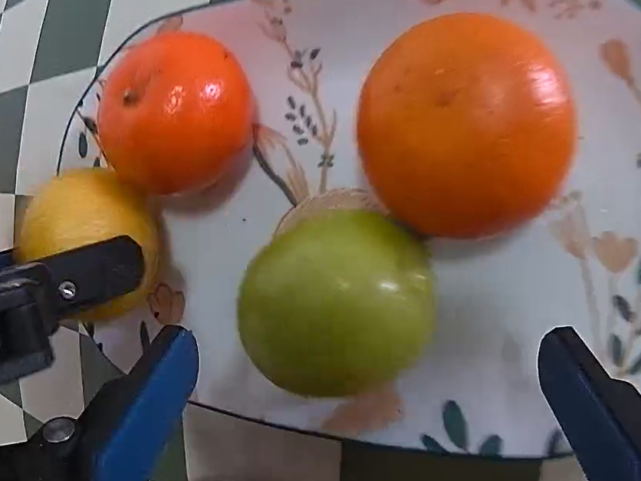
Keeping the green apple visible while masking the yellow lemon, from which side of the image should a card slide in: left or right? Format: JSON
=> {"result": "left"}
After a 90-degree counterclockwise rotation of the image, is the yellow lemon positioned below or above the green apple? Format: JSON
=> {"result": "below"}
